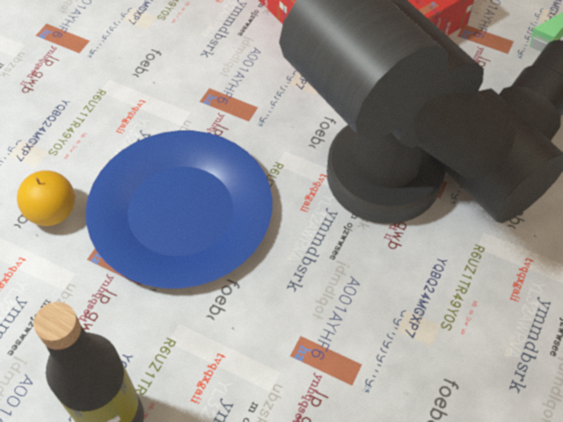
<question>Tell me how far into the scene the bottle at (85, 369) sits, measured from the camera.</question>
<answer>60.8 centimetres</answer>
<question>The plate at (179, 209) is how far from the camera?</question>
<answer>88.0 centimetres</answer>
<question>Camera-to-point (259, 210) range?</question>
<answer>86.8 centimetres</answer>
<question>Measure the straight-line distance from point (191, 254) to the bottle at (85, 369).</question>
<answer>25.9 centimetres</answer>
